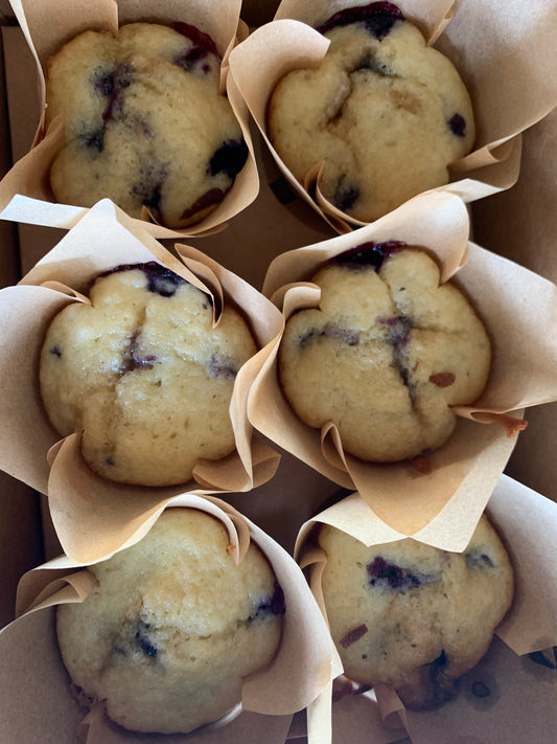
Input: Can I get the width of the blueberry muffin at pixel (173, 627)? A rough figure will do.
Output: Around 7 cm
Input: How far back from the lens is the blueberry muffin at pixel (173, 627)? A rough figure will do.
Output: Around 31 cm
